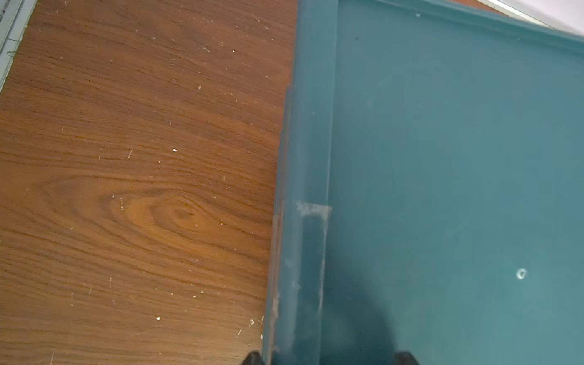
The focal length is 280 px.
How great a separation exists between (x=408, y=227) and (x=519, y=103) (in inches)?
2.87

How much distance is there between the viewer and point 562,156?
10.8 cm

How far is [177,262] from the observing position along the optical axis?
0.300 m

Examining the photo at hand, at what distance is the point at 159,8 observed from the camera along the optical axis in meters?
0.343

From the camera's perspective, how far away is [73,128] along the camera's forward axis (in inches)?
12.32

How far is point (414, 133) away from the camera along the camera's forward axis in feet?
0.336

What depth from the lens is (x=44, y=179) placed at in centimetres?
30.2

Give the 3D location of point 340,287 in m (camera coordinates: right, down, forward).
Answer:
(0.017, 0.033, 0.090)

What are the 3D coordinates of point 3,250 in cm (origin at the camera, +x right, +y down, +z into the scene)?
(-26.2, 5.9, 28.9)

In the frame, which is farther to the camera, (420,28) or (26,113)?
(26,113)

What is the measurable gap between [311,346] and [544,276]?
0.098m

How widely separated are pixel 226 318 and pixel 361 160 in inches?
10.12

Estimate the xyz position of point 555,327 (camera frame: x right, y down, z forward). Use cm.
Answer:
(10.5, 5.4, 9.6)

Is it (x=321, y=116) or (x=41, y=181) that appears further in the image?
(x=41, y=181)

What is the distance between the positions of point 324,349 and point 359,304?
0.017 m

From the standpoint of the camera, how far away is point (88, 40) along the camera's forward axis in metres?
0.329

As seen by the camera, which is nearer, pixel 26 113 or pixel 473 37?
pixel 473 37

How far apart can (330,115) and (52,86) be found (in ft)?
1.118

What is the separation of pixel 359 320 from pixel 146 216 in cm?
27.3

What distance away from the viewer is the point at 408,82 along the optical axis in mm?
105

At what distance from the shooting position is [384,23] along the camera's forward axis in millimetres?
108
